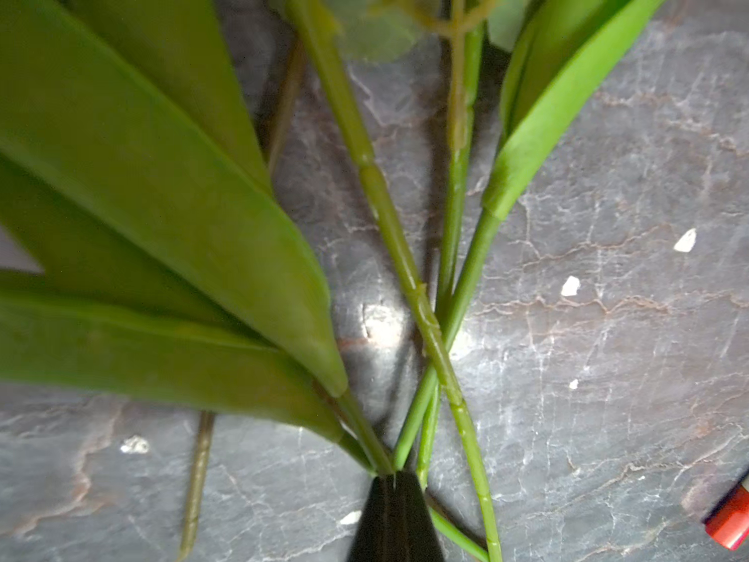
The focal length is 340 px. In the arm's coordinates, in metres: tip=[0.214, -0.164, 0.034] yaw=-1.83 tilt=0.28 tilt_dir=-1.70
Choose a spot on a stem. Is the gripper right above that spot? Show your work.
Stem: pixel (206, 423)
Spot straight below the gripper: (374, 423)
Offset right in the image ≈ -0.050 m
Offset up in the image ≈ 0.013 m
Image right, in the arm's axes = (cos(yaw), sin(yaw)) = (cos(-1.83), sin(-1.83)) = (-0.256, -0.967)
Image up, in the arm's axes = (-sin(yaw), cos(yaw)) = (0.967, -0.256)
Move = offset right × image right + offset up × image up = -0.050 × (-0.256, -0.967) + 0.013 × (0.967, -0.256) = (0.025, 0.045) m
Target = tip + move = (0.214, -0.164) + (0.025, 0.045) = (0.239, -0.119) m
Length of the move = √(0.025² + 0.045²) = 0.051 m
Lined up (within 0.02 m)? 0.051 ≥ 0.02, so no
